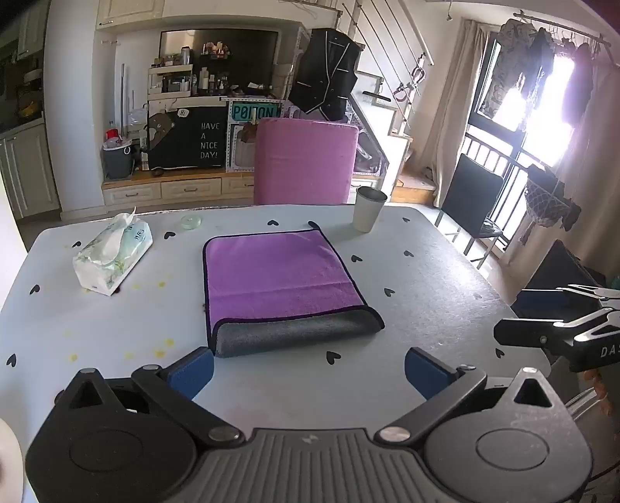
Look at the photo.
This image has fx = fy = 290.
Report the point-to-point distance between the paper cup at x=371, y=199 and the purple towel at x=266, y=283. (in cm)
Around 38.8 centimeters.
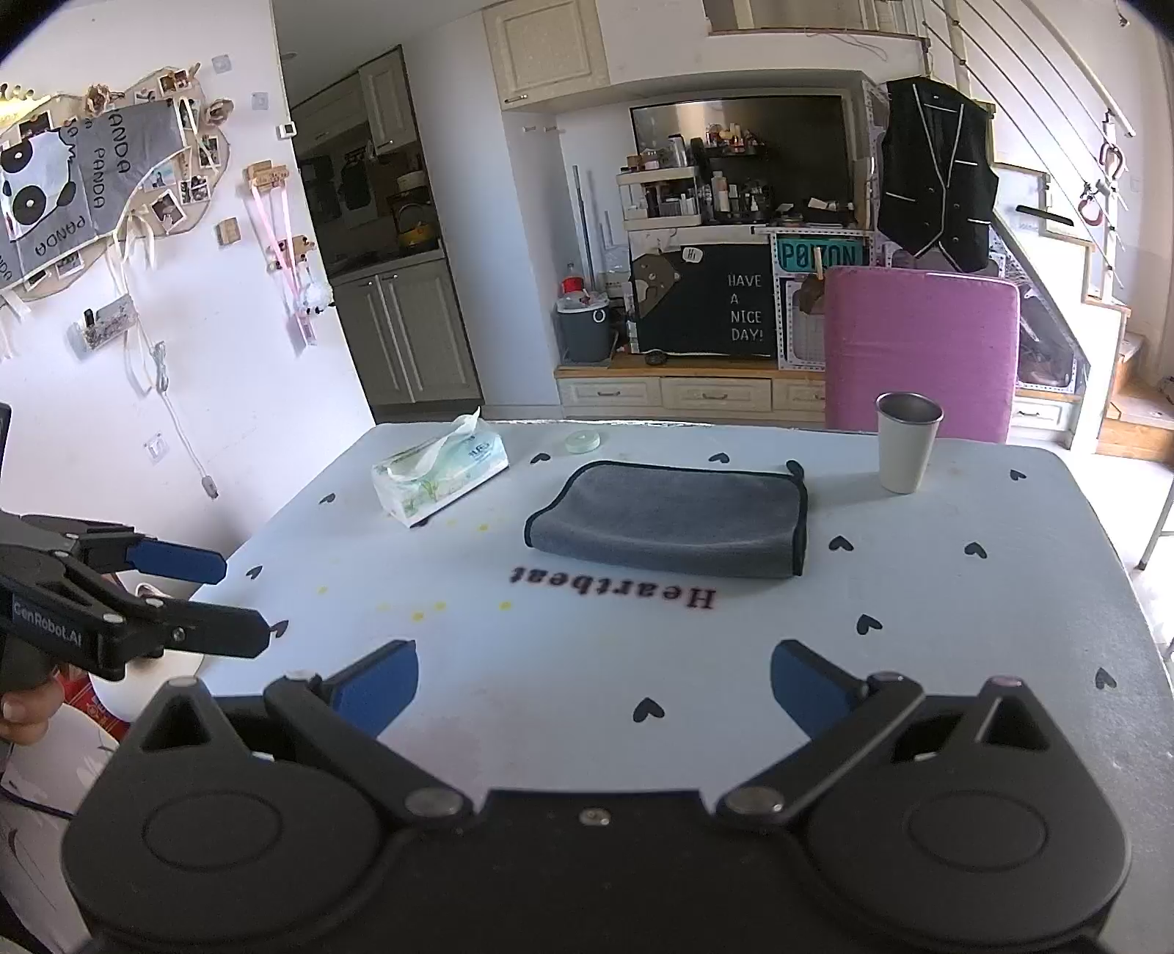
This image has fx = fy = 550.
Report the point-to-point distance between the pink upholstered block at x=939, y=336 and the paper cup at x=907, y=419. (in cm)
Around 140.3 centimeters.
